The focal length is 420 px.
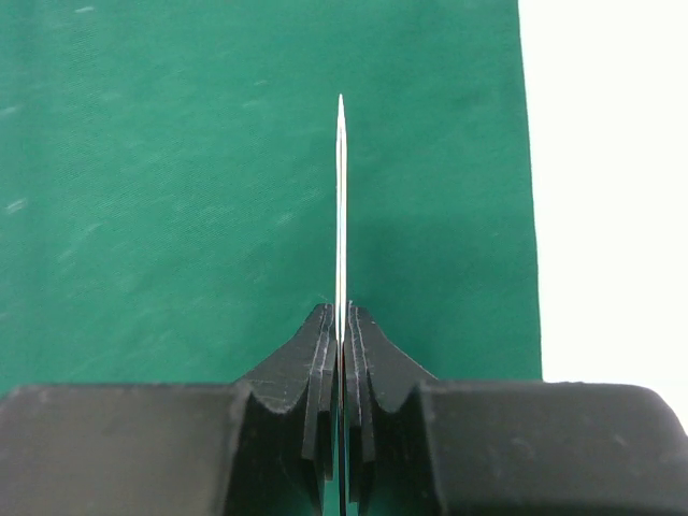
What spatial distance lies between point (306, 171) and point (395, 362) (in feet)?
0.35

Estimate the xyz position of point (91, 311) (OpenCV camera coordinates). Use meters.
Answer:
(-0.099, 0.022, 0.166)

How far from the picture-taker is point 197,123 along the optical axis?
0.17 meters

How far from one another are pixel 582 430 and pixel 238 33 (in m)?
0.19

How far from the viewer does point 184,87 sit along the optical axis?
0.17 m

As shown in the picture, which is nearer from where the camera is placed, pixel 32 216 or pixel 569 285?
pixel 32 216

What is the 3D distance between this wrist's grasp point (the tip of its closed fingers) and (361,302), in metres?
0.03

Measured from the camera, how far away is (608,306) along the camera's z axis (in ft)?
0.62

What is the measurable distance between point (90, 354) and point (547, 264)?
0.637 feet

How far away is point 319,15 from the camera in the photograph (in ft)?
0.58

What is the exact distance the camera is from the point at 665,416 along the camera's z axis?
0.103ft

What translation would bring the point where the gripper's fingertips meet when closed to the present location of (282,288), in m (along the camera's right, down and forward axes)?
(-0.021, -0.006, 0.025)

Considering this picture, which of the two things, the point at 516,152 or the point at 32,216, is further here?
the point at 516,152

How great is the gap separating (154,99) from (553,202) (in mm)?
175

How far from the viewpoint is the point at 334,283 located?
17.7 cm

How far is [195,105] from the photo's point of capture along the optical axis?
172 mm

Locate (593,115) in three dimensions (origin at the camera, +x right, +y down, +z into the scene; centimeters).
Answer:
(11.5, -6.4, 19.1)

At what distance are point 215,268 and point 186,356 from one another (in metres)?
0.04

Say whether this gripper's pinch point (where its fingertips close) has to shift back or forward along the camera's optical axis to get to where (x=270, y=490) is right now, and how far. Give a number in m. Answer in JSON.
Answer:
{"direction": "back", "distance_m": 0.104}

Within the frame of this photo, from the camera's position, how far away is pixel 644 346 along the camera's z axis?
0.626 feet

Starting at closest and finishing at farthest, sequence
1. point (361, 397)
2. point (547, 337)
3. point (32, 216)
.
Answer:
point (361, 397)
point (32, 216)
point (547, 337)

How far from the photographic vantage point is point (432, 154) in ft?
0.60

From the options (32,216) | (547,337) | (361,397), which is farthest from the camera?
(547,337)

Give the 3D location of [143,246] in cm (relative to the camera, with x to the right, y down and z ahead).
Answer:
(-7.9, -0.4, 16.8)

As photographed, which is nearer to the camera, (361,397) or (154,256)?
(361,397)

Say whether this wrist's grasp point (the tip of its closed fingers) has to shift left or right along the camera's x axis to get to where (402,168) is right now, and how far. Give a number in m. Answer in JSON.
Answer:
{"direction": "right", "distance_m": 0.029}
